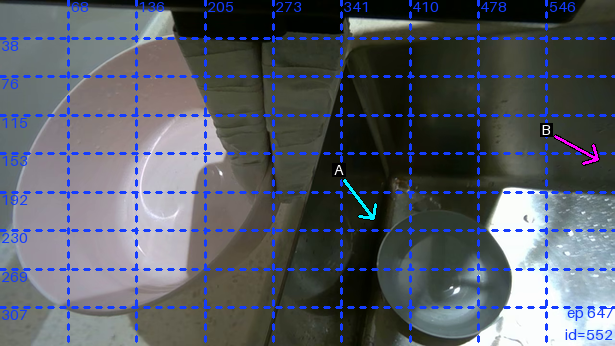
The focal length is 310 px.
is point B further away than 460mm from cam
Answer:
No
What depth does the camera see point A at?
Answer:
Roughly 380mm
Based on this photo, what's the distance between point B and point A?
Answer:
Roughly 234mm
